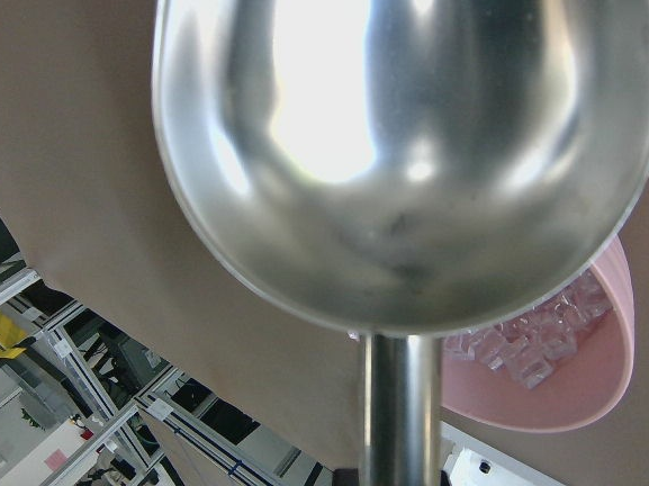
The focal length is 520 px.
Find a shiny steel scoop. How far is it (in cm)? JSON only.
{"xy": [407, 136], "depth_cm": 15.5}
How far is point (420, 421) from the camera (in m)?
0.111
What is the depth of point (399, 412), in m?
0.109
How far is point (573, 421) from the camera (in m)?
0.290
